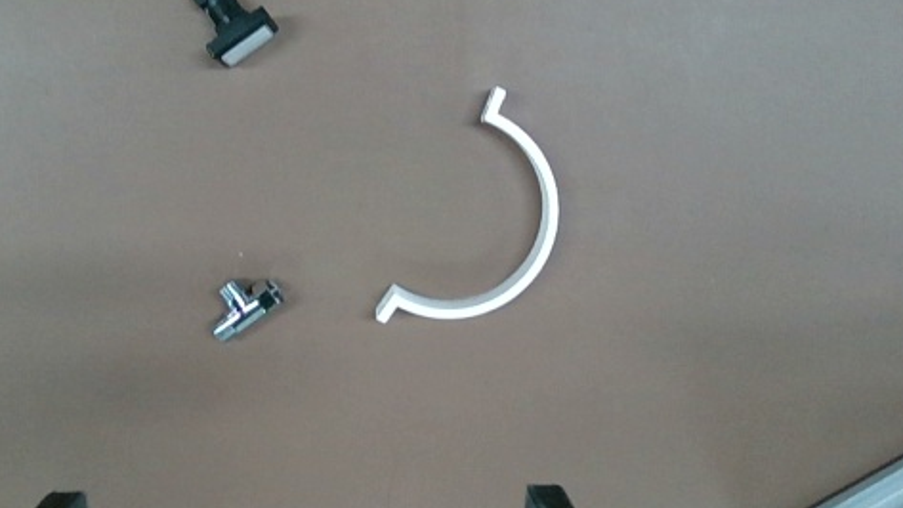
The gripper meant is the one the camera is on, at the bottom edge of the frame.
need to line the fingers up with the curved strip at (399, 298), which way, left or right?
right
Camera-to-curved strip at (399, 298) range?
~56.5 centimetres
